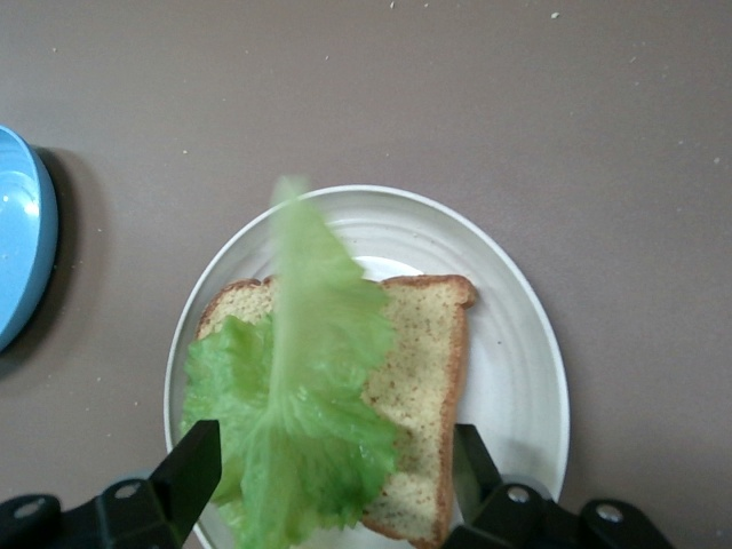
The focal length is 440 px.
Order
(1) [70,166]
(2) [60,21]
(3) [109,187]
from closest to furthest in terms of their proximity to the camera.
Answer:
(3) [109,187] < (1) [70,166] < (2) [60,21]

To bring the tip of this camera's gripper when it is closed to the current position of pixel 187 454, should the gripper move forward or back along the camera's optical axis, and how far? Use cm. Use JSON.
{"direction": "back", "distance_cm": 3.6}

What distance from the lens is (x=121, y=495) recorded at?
0.106 m

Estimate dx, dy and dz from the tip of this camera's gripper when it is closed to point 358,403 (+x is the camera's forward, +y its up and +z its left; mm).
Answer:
(17, 8, -7)

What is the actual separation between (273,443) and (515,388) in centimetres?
10.0

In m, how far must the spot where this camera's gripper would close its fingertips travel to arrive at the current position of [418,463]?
0.043

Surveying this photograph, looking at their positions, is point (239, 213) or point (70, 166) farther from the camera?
point (70, 166)

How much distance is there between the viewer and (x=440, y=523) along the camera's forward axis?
0.589ft

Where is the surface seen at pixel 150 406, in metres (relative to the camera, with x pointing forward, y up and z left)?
(0.272, -0.080, 0.135)

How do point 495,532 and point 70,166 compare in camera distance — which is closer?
point 495,532

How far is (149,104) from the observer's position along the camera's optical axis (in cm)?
32.2

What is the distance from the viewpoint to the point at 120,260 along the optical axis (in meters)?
0.305

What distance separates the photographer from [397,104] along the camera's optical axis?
0.799ft

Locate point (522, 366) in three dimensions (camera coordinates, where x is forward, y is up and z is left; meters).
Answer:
(0.182, -0.037, -0.063)

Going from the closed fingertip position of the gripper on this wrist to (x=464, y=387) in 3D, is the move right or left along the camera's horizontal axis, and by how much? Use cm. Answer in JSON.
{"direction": "right", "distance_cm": 5.3}

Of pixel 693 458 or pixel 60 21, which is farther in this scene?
pixel 60 21

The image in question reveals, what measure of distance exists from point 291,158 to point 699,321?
0.218 m

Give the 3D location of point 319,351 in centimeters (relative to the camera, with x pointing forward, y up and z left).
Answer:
(17.7, -3.0, 2.0)

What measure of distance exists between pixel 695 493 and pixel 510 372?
0.079m

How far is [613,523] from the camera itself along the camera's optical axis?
95 mm

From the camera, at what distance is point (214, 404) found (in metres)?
0.207

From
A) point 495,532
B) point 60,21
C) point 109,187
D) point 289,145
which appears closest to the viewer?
point 495,532

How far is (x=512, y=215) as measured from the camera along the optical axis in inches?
8.25

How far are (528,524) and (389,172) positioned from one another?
18.2 cm

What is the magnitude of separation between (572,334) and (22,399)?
1.214ft

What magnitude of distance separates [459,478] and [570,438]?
0.074m

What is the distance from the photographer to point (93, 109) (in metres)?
0.346
